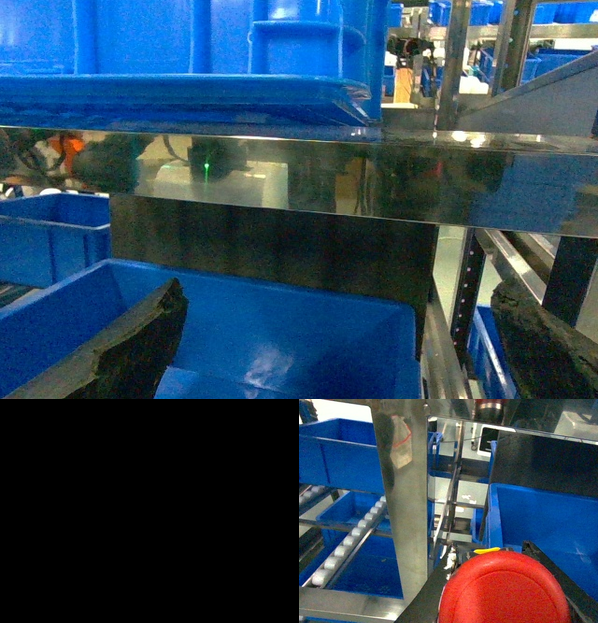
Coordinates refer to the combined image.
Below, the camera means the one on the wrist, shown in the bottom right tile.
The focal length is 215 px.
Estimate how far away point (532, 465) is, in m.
0.455
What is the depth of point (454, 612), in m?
0.070
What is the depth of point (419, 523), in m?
0.210
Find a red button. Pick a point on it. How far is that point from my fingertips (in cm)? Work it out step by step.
Where the fingertips would meet: pixel (491, 549), depth ≈ 10.0 cm
Red button: pixel (504, 589), depth ≈ 6.3 cm
Ahead = object depth − fingertip depth = 6.3 − 10.0 = -3.7 cm
Right of the fingertips ≈ 0.1 cm
Down from the fingertips ≈ 0.3 cm
Distance = √(ahead² + right² + down²) = √((-3.7)² + 0.1² + 0.3²) = 3.7 cm
